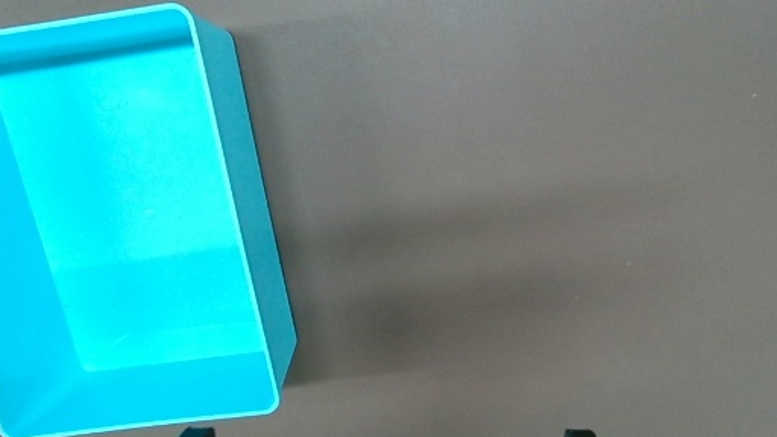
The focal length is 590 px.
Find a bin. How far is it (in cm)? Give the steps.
Pixel: (251, 245)
Edge pixels: (74, 19), (137, 427)
Apparent size = sqrt((137 - 74)^2 + (427 - 19)^2) = 413 px
Actual size: about 31.7 cm
Distance = focal length * actual size / apparent size = 590 * 31.7 / 413 = 45.3 cm
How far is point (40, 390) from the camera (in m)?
0.516
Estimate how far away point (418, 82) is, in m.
0.507
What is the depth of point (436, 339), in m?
0.564
